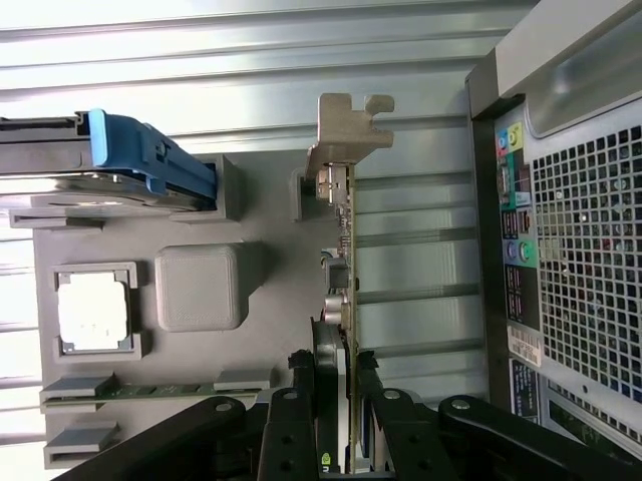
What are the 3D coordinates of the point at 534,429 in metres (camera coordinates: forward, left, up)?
(0.086, -0.047, -0.041)

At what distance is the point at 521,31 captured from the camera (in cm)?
19.4

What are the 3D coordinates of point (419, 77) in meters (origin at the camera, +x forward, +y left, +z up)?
(0.273, -0.069, 0.117)

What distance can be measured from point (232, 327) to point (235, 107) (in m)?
0.190

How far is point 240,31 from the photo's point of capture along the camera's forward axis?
272 millimetres

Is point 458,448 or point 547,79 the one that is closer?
point 458,448

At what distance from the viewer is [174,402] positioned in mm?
270

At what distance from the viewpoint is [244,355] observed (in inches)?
10.72

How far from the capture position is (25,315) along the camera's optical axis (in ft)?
0.904

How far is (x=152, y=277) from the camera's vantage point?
0.269 m

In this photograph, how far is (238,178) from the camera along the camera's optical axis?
26.1 centimetres

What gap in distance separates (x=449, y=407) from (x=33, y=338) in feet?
0.972

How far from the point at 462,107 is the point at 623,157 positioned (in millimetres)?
134

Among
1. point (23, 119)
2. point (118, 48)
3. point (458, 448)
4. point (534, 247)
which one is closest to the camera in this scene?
point (458, 448)

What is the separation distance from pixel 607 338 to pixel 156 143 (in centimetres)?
20.4

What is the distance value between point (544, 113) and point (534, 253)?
0.077 m

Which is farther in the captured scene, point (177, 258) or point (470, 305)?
point (470, 305)

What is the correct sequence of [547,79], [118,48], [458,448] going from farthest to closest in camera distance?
1. [118,48]
2. [547,79]
3. [458,448]

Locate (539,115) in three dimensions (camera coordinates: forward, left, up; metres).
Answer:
(0.213, -0.119, 0.071)

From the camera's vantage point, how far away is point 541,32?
0.179 metres

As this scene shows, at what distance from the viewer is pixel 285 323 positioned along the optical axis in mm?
273

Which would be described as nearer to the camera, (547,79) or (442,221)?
(547,79)

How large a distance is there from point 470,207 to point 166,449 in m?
0.248
